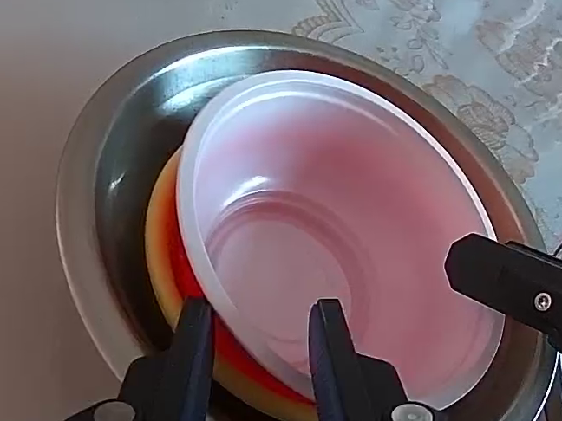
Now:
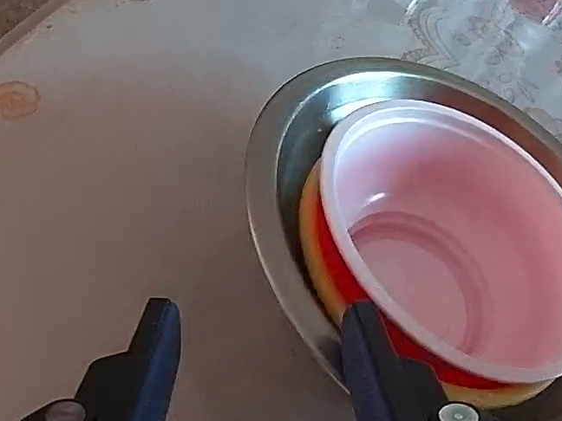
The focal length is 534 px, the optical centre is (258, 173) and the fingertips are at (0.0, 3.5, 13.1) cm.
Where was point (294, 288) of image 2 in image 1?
[95, 290]
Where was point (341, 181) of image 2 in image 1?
[207, 164]
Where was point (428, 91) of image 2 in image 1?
[303, 63]
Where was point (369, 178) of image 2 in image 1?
[245, 159]
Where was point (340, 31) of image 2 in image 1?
[229, 1]
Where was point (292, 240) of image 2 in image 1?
[112, 235]
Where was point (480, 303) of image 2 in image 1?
[367, 293]
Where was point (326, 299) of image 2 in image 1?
[161, 296]
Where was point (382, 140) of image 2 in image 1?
[260, 117]
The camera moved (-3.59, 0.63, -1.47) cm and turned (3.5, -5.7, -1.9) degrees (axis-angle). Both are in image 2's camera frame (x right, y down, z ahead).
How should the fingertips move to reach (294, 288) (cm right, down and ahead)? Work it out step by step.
Match in image 1: (95, 290)
Lens distortion: small
Corrected for the turn = (95, 290) rotated by (-3.5, 5.7, 1.9) degrees = (145, 317)
Disparity in x = 145 - 294 = -149 px
Pixels from centre = 145 - 258 = -113 px
Depth = (focal length × move right - pixels from centre × move ahead) / disparity = (534 × (-3.59) - (-113) × (-1.47)) / (-149) = (-1917.06 - 166.11) / (-149) = -2083.17 / (-149) = 14.0 cm
Right of the camera = (x - centre x) × depth / focal length = (294 - 258) × 14.0 / 534 = 0.9 cm
Down from the camera = (y - centre y) × depth / focal length = (288 - 173) × 14.0 / 534 = 3.0 cm
From the fingertips = (right, down, depth) - fingertips = (0.9, 3.0, 14.0) - (0.0, 3.5, 13.1) = (0.9, -0.5, 0.9) cm
Between the fingers? maybe
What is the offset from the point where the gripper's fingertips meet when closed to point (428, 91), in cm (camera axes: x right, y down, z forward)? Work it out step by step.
Match in image 1: (303, 63)
Lens distortion: too large to triangulate
Depth ≈ 22.6 cm
Right of the camera ≈ 7.5 cm
Down from the camera ≈ -3.6 cm
From the fingertips = (right, down, depth) - fingertips = (7.5, -3.6, 22.6) - (0.0, 3.5, 13.1) = (7.5, -7.1, 9.5) cm
Between the fingers? no
